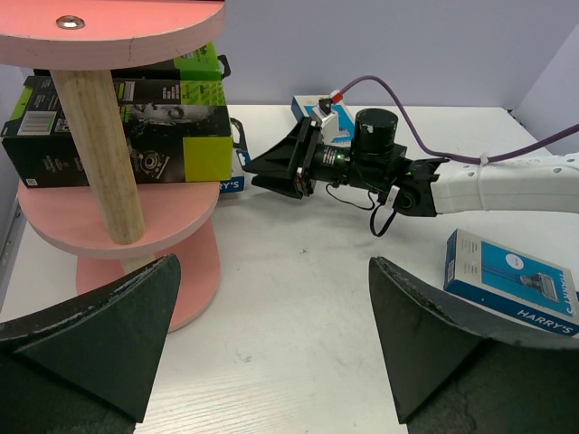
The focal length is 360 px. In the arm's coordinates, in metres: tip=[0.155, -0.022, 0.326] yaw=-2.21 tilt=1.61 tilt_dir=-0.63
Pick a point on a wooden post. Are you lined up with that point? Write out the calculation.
Wooden post: pixel (87, 97)
Spot straight below the gripper: (240, 427)
Error right in the picture ≈ -0.106 m
Error up in the picture ≈ 0.088 m
Picture right, in the arm's axes = (cos(yaw), sin(yaw)) = (cos(-2.21), sin(-2.21)) = (-0.597, -0.803)
Picture up, in the arm's axes = (-sin(yaw), cos(yaw)) = (0.803, -0.597)
Move = error right · picture right + error up · picture up = -0.106 · (-0.597, -0.803) + 0.088 · (0.803, -0.597) = (0.134, 0.033) m
New position = tip + move = (0.155, -0.022) + (0.134, 0.033) = (0.289, 0.011) m
Length of the move = √(0.134² + 0.033²) = 0.138 m
Lined up (within 0.02 m)? 0.138 ≥ 0.02, so no
